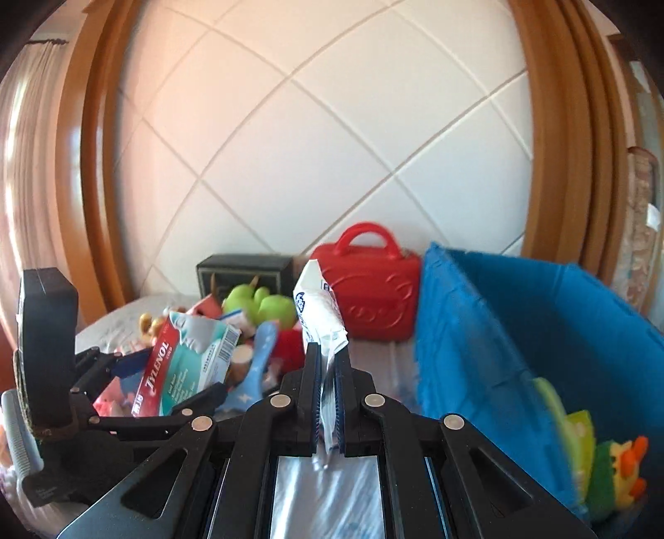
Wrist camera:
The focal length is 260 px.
Tell me how far into the scene the point at x=404, y=240 sits, measured from the camera.
[1] 0.709 m
[2] 0.341 m
=> 1
Tell me how far into the scene the green plush near x=266, y=307 sits, measured from the camera.
[1] 1.153 m
[2] 0.591 m
=> 2
Tell me how far into the scene the blue boomerang near x=257, y=373 sits, measured from the camera.
[1] 0.430 m
[2] 0.110 m
[3] 0.218 m
=> 1
Tell me how far into the scene the point at x=317, y=222 sits, measured from the camera.
[1] 0.719 m
[2] 0.344 m
=> 1
Tell me how far into the scene the point at x=247, y=114 sits, measured from the camera.
[1] 2.078 m
[2] 1.121 m
[3] 3.852 m
[4] 0.604 m
=> 4
Tell me how far into the scene the point at x=335, y=254 sits, measured from the camera.
[1] 0.599 m
[2] 0.413 m
=> 1
How far into the scene is the point at x=420, y=175, counting from the camera?
[1] 1.359 m
[2] 2.937 m
[3] 0.629 m
[4] 0.291 m
=> 3
What distance separates the point at x=335, y=254 from the green plush near x=266, y=307?
[1] 0.434 m
[2] 0.205 m
=> 2
